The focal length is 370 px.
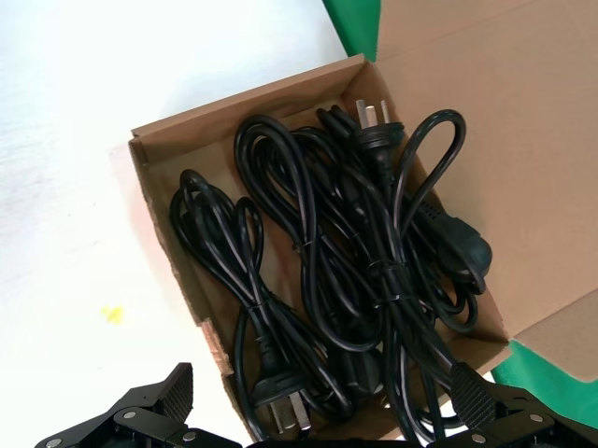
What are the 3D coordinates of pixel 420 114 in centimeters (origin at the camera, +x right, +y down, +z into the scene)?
(9.1, -8.4, 27.6)

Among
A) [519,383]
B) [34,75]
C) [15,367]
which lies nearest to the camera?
[15,367]

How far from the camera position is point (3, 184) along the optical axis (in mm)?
244

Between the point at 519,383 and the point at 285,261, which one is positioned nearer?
the point at 285,261

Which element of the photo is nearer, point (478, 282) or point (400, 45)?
point (478, 282)

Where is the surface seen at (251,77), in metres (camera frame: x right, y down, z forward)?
(-0.041, -0.123, 0.303)

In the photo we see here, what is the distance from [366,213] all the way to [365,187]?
0.059ft

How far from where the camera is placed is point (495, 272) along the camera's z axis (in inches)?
10.53

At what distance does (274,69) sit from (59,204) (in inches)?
7.71

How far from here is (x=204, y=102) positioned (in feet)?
0.95

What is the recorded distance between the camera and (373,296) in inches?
9.81

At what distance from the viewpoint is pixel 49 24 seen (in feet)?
0.89

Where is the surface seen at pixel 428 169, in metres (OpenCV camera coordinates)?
(0.095, -0.042, 0.272)

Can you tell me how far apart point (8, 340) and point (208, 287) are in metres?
0.13

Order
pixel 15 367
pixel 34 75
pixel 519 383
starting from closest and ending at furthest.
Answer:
pixel 15 367 < pixel 34 75 < pixel 519 383

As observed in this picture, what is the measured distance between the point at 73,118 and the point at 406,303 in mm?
267

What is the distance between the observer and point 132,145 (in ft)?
0.72

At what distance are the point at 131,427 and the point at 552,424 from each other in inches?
4.32

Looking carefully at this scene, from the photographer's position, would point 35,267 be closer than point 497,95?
Yes

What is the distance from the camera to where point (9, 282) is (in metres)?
0.23

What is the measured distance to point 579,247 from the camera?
0.903 ft

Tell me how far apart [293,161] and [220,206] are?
2.34 inches

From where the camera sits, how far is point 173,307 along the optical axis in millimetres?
256
